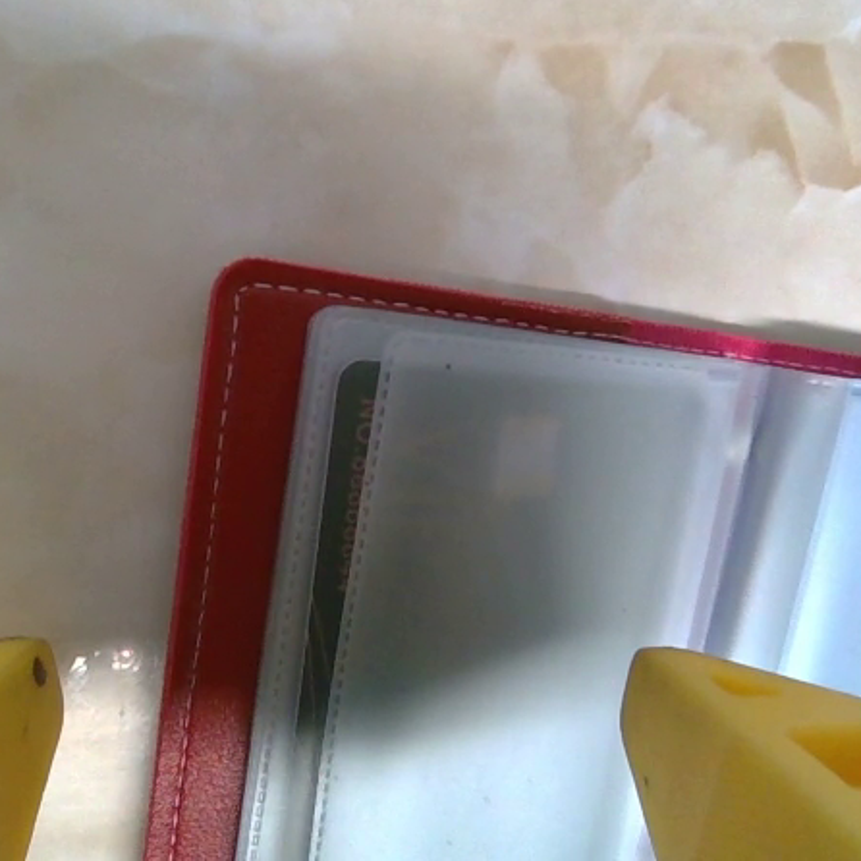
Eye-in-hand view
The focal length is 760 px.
- The gripper should point straight at the red card holder at column 265, row 302. How far must it move in each in-plane direction? Reply in plain English.
- Before approaching the red card holder at column 265, row 302, the arm must first move 1.0 cm left and 4.1 cm up.
- How far forward until the jaws are level with the red card holder at column 265, row 302? Reply in plain English.
- Projected onto the approach axis, the distance from the fingertips to the red card holder at column 265, row 302 comes to 2.3 cm.
